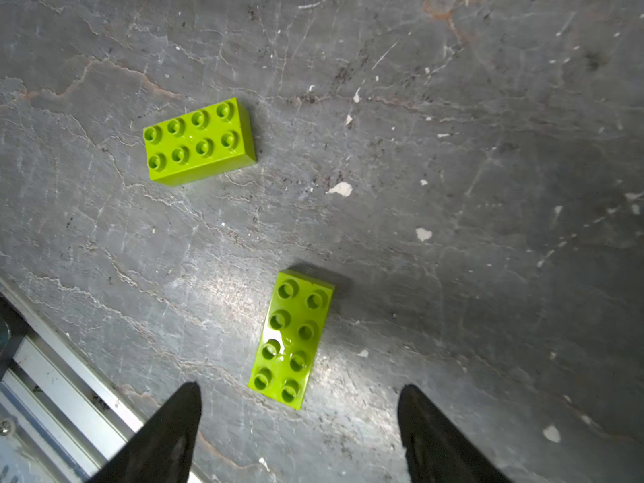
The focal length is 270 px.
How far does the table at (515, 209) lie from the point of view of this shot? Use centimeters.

about 15.0 cm

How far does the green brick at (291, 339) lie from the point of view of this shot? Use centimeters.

about 14.3 cm

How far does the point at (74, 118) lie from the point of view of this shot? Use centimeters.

about 18.8 cm

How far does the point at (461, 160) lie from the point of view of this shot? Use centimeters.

about 15.4 cm

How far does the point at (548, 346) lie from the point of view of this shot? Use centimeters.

about 14.8 cm

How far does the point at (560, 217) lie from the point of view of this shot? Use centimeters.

about 14.8 cm

